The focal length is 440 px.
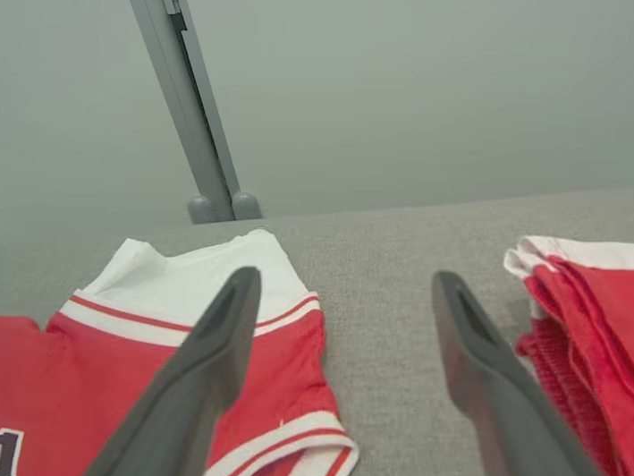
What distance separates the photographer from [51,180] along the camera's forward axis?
702mm

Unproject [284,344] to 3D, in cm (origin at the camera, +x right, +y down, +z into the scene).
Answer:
(-1.5, 5.2, 21.6)

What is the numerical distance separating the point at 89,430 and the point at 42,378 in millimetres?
48

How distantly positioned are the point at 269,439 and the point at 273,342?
0.181ft

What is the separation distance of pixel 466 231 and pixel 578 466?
262 millimetres

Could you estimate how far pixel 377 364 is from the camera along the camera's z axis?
0.692ft

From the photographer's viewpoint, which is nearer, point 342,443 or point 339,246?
point 342,443

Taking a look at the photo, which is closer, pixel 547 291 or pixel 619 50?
pixel 547 291

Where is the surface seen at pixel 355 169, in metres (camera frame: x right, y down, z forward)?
(0.056, -0.098, 0.632)

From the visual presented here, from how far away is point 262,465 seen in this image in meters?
0.164

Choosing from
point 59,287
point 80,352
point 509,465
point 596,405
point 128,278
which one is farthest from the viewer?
point 59,287

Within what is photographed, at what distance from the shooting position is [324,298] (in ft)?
0.852

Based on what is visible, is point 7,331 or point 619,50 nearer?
point 7,331

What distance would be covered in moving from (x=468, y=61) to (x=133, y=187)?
0.506 metres

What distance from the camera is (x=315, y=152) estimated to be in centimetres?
62.6

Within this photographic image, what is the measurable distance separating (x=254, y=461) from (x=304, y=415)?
1.05 inches

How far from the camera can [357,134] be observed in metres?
0.601

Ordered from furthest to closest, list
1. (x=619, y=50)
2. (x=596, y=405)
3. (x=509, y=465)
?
(x=619, y=50)
(x=596, y=405)
(x=509, y=465)

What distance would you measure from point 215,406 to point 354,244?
238 mm

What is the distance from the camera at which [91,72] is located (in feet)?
1.965

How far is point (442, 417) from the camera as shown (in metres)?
0.181

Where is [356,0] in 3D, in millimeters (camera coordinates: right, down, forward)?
(46, -271, 511)

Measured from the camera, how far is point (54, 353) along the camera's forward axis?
0.241 meters
